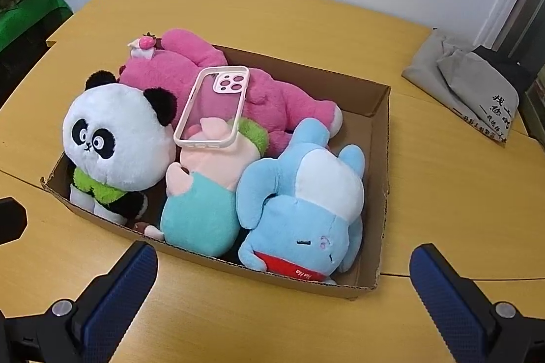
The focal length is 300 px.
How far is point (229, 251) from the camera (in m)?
0.353
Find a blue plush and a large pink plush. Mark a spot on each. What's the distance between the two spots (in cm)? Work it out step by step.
Blue plush: pixel (300, 203), depth ≈ 32.6 cm
Large pink plush: pixel (169, 63), depth ≈ 41.6 cm
Gap in the image plane ≈ 26.6 cm
Depth gap = 41.6 − 32.6 = 9.0 cm
Distance = √(gap in the image plane² + depth gap²) = √(26.6² + 9.0²) = 28.1 cm
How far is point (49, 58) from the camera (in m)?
0.506
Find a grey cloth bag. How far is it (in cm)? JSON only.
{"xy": [445, 68], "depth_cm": 60.4}
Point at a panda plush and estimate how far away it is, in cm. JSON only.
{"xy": [117, 134], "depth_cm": 30.5}
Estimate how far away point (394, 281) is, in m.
0.366
